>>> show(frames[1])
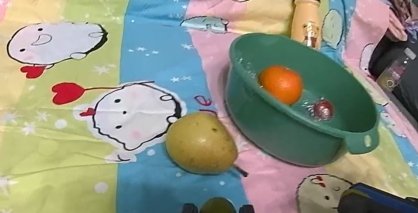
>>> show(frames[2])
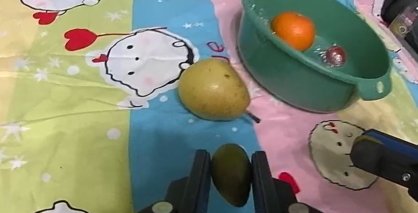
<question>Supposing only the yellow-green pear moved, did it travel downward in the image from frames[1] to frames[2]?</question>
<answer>no</answer>
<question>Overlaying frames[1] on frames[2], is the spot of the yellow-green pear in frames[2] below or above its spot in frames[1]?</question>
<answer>above</answer>
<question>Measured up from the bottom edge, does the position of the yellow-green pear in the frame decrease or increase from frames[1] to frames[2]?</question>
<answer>increase</answer>
